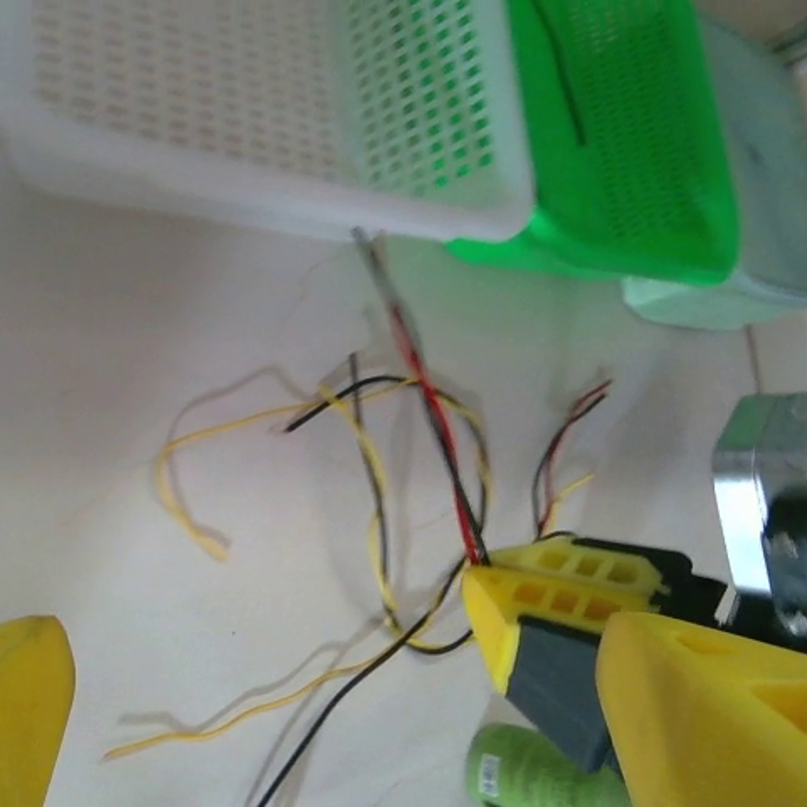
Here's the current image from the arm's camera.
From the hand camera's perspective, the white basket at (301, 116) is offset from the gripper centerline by 5.5 cm up.
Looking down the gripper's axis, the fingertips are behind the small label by 17.0 cm.
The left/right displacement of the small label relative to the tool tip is 8.8 cm to the right.
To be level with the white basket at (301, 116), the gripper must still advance 35.5 cm.
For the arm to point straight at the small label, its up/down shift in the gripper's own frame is 26.3 cm down.
